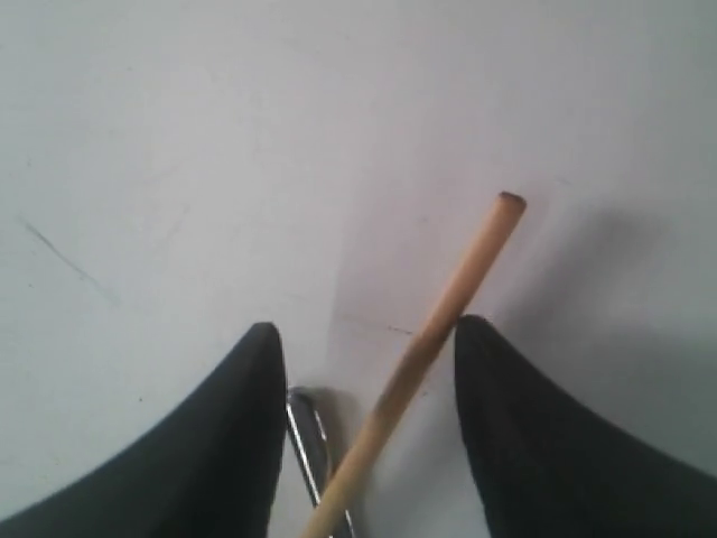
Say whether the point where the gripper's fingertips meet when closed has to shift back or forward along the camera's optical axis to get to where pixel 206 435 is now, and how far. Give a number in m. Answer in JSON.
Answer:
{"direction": "back", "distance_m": 0.040}

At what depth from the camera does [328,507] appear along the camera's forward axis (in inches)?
5.64

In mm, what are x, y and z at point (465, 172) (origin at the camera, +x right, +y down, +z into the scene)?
(27, -19, 140)

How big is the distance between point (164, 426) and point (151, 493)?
0.02 m

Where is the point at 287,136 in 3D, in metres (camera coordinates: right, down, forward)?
(-0.019, -0.031, 0.151)

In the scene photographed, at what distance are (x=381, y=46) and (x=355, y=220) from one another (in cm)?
4.5

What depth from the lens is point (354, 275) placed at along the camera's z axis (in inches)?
5.88

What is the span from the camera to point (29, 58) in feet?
0.55

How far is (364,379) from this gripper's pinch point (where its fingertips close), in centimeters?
3.0

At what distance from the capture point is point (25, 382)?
17.3 cm

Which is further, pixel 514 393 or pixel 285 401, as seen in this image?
pixel 285 401

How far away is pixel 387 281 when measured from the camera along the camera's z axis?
147mm

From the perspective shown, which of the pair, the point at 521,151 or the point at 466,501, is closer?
the point at 466,501

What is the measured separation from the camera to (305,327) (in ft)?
0.50

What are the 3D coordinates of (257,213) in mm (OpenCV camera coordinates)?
(-28, -10, 155)

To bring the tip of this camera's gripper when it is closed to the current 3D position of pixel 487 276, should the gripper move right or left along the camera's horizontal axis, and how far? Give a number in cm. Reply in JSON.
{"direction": "right", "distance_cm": 3.3}

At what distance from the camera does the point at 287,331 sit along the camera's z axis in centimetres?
15.4

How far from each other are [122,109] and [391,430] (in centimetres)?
11.9

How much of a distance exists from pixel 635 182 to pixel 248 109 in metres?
0.10

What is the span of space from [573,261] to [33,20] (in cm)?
16.9

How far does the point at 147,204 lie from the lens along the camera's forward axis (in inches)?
6.38

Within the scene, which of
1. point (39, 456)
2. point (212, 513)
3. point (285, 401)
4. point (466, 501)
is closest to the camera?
point (212, 513)

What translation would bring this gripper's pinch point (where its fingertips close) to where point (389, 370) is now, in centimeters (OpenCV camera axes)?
(0.9, 0.1, 2.8)

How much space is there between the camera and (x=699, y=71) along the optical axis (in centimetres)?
12.6

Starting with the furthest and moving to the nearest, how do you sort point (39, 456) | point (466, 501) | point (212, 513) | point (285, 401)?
point (39, 456) > point (285, 401) > point (466, 501) > point (212, 513)

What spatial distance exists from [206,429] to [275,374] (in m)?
0.03
